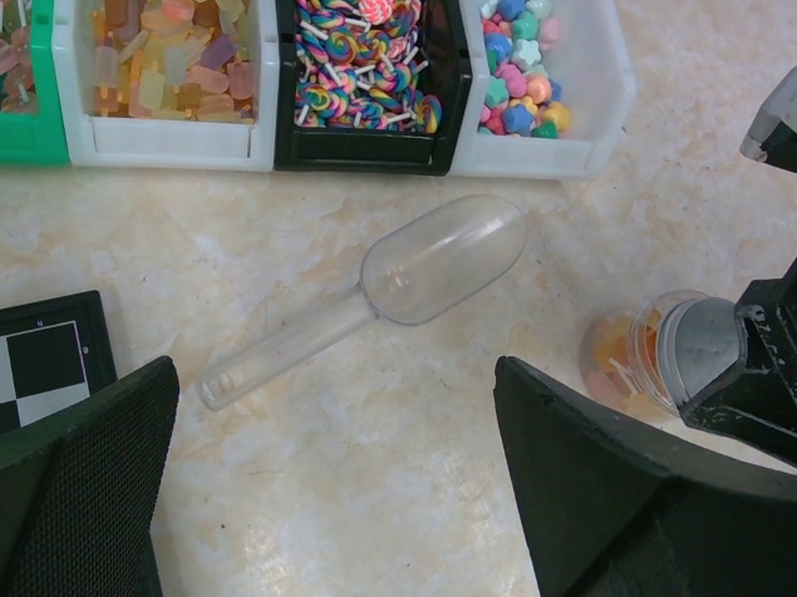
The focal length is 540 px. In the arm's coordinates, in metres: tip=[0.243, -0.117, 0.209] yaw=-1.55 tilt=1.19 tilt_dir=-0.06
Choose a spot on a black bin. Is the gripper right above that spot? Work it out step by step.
Black bin: pixel (321, 149)
Going straight down, the gripper lands at: (274, 430)
Offset right in the image ≈ 0.022 m
Offset up in the image ≈ 0.173 m
Image right, in the arm's axes = (cos(yaw), sin(yaw)) = (cos(-1.55), sin(-1.55)) = (0.021, -1.000)
Image up, in the arm's axes = (-sin(yaw), cos(yaw)) = (1.000, 0.021)
Move = offset right · image right + offset up · image up = 0.022 · (0.021, -1.000) + 0.173 · (1.000, 0.021) = (0.173, -0.018) m
New position = tip + move = (0.243, -0.117) + (0.173, -0.018) = (0.416, -0.135) m
Length of the move = √(0.173² + (-0.018)²) = 0.174 m
Lined up (within 0.02 m)? 0.174 ≥ 0.02, so no
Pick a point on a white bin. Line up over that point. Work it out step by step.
White bin: pixel (111, 141)
Going straight down, the gripper lands at: (274, 430)
Offset right in the image ≈ -0.106 m
Offset up in the image ≈ 0.160 m
Image right, in the arm's axes = (cos(yaw), sin(yaw)) = (cos(-1.55), sin(-1.55)) = (0.021, -1.000)
Image up, in the arm's axes = (-sin(yaw), cos(yaw)) = (1.000, 0.021)
Move = offset right · image right + offset up · image up = -0.106 · (0.021, -1.000) + 0.160 · (1.000, 0.021) = (0.158, 0.109) m
New position = tip + move = (0.243, -0.117) + (0.158, 0.109) = (0.401, -0.008) m
Length of the move = √(0.158² + 0.109²) = 0.192 m
Lined up before the move (within 0.02 m)? 0.192 ≥ 0.02, so no
